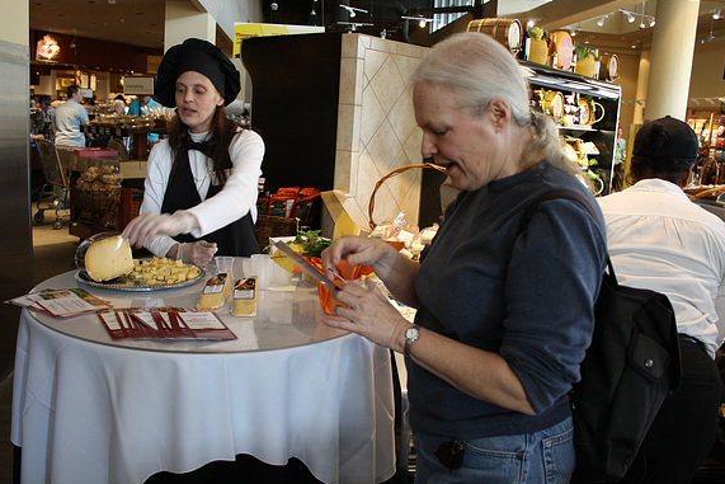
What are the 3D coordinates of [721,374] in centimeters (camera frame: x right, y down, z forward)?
(147, 54, 252)

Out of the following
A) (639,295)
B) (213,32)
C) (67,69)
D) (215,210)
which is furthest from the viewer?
(67,69)

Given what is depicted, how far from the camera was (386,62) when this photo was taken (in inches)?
211

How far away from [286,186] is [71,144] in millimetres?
5891

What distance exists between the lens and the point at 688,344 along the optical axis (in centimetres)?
204

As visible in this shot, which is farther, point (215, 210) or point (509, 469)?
point (215, 210)

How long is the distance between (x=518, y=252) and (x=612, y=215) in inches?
49.0

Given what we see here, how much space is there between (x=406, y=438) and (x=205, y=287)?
1.01 metres

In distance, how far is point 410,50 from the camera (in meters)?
5.59

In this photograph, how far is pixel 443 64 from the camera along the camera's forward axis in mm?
1206

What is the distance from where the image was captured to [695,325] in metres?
2.04

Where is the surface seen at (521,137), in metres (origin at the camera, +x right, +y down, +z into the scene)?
(0.33, -0.21, 1.25)

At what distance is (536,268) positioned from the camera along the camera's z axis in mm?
1076

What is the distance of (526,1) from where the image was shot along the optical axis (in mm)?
13942

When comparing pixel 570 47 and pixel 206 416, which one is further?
pixel 570 47

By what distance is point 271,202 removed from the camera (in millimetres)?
4650

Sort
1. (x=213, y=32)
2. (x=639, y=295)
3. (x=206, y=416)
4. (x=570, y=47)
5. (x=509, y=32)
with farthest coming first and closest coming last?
(x=213, y=32) > (x=570, y=47) > (x=509, y=32) > (x=206, y=416) > (x=639, y=295)

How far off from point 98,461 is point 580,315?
1257mm

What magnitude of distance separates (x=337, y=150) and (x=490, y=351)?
4256mm

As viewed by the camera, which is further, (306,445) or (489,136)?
(306,445)

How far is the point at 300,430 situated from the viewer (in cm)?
164

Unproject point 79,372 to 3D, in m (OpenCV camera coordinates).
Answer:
(-0.72, 0.33, 1.53)

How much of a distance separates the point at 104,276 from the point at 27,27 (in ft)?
8.96
